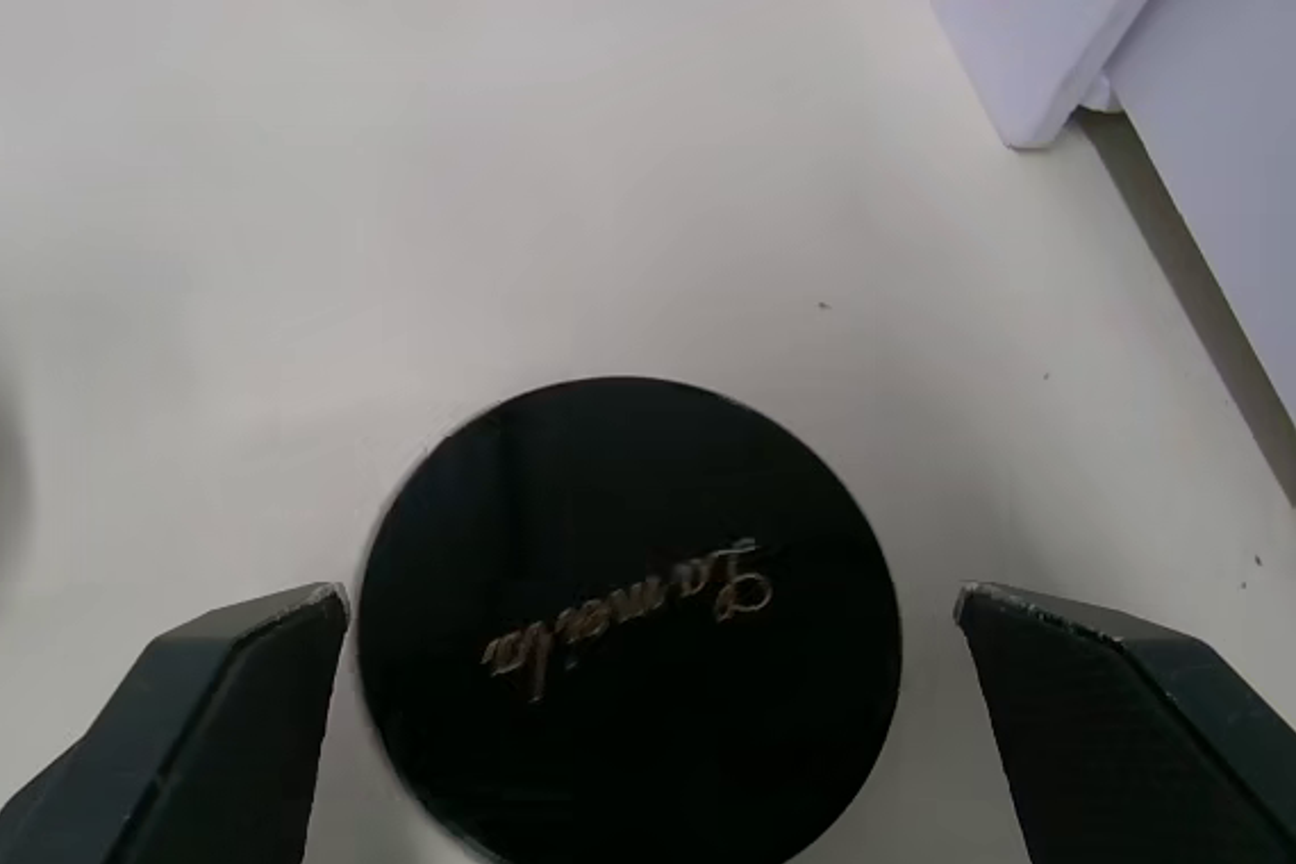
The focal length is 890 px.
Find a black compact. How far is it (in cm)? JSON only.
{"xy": [630, 630], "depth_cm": 8.9}
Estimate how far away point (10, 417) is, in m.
0.122
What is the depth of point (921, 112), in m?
0.153
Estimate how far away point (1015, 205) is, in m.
0.145
